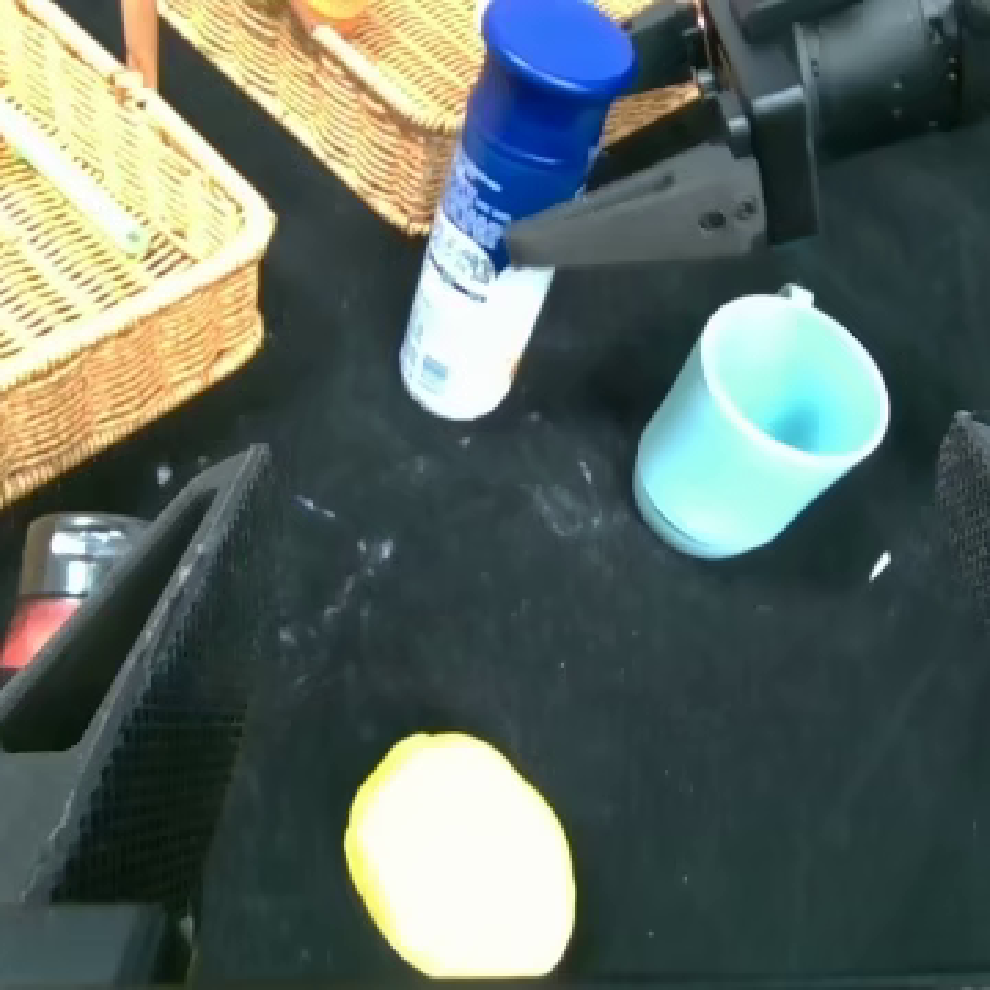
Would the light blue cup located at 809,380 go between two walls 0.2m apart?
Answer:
Yes
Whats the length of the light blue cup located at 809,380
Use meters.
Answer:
Roughly 0.113m at its longest.
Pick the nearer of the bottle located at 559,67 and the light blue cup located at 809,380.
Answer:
The bottle, I think.
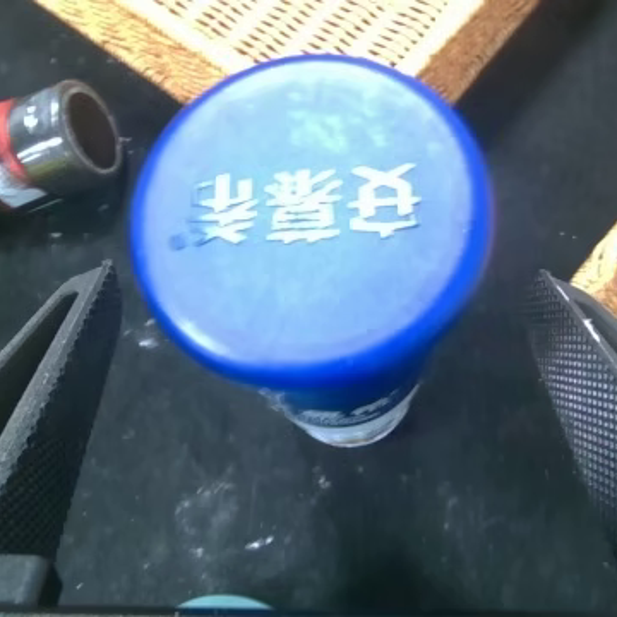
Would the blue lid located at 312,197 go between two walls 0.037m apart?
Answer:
No
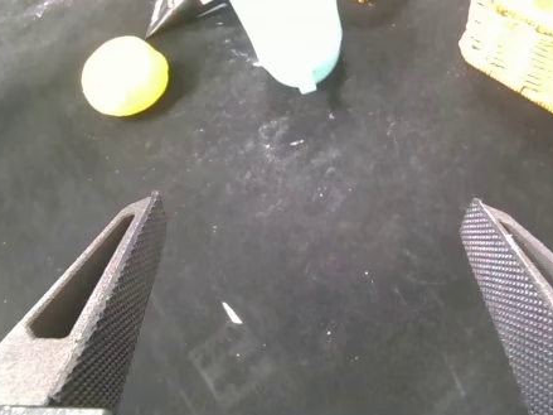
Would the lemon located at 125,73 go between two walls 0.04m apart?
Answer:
No
